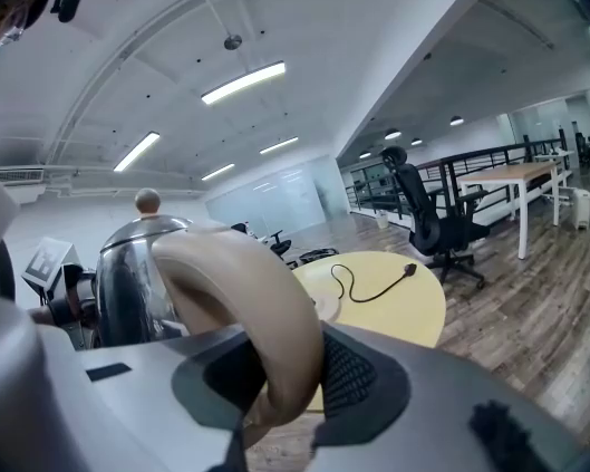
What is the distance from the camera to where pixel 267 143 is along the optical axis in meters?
5.45

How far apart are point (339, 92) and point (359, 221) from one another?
3.13m

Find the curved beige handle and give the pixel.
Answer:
[261, 297]

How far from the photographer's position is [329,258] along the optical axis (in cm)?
74.3

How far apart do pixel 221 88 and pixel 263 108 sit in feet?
8.01

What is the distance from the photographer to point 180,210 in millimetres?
4876

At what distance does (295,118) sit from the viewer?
463.4 cm

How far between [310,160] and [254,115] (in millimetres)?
2454

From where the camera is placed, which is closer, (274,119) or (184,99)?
(184,99)

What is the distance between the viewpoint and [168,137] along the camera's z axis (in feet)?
10.47

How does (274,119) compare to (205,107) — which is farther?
(274,119)

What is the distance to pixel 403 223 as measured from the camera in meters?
2.65

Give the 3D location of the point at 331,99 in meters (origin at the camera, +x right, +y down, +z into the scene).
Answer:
(0.935, -3.476, 3.561)

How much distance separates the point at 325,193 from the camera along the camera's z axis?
5.81 meters

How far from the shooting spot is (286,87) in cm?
309.2

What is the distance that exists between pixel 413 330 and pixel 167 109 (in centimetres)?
433.4

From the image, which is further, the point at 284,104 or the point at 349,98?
the point at 284,104

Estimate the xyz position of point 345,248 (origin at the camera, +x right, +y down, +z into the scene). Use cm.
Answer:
(86.3, 21.1, 281.3)
